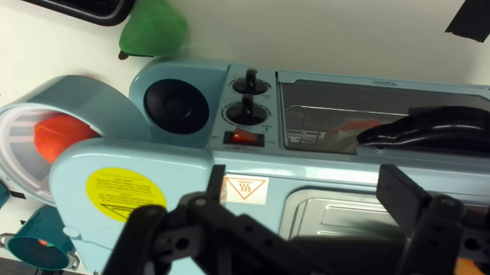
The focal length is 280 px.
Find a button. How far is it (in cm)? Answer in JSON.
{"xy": [240, 138], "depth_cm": 21.3}
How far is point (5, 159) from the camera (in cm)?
23.1
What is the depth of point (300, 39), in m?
0.346
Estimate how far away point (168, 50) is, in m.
0.328
